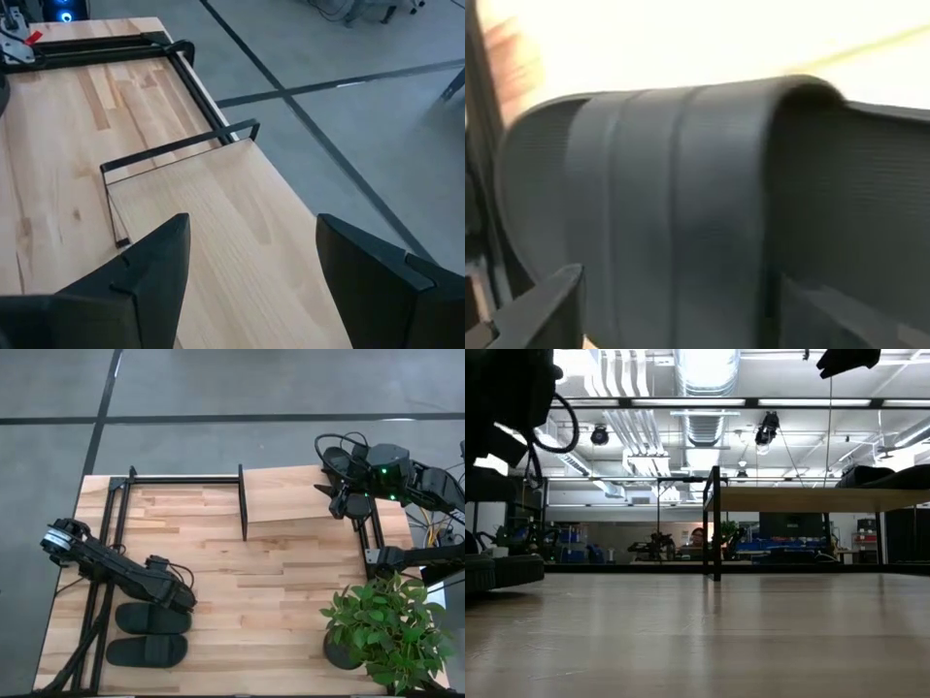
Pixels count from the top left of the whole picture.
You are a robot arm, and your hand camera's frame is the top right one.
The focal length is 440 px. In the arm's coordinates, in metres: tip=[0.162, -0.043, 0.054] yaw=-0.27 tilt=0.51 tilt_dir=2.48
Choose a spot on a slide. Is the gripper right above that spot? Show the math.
Slide: at (715, 230)
Going straight down, the gripper lands at: (687, 277)
Gap right in the picture ≈ 0.009 m
Gap up in the picture ≈ 0.014 m
Picture right, in the arm's axes = (cos(yaw), sin(yaw)) = (cos(-0.27), sin(-0.27)) = (0.964, -0.267)
Picture up, in the arm's axes = (-sin(yaw), cos(yaw)) = (0.267, 0.964)
Move = gap right × picture right + gap up × picture up = 0.009 × (0.964, -0.267) + 0.014 × (0.267, 0.964) = (0.012, 0.011) m
Goal = tip + move = (0.162, -0.043) + (0.012, 0.011) = (0.174, -0.032) m
Distance to move = √(0.012² + 0.011²) = 0.016 m
Lined up (within 0.02 m)? 0.016 < 0.02, so yes
